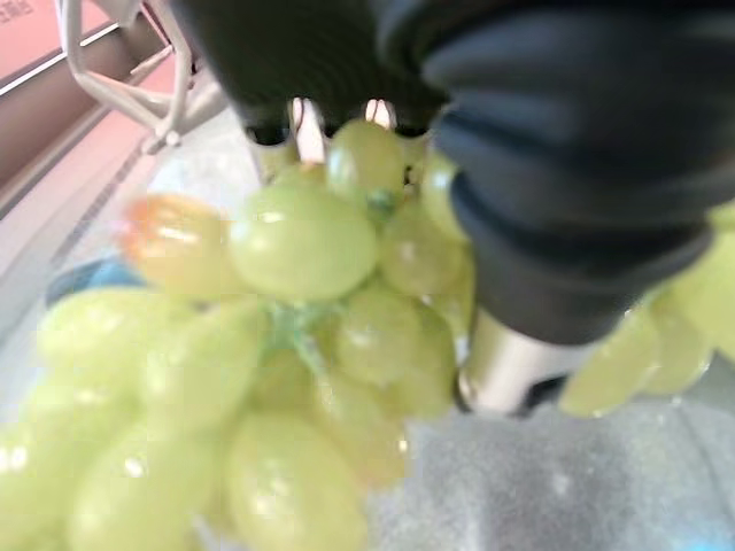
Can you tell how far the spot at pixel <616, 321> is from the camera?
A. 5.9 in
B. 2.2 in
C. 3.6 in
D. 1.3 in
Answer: B
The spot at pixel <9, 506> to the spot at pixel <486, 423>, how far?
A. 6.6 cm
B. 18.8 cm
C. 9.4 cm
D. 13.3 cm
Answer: D
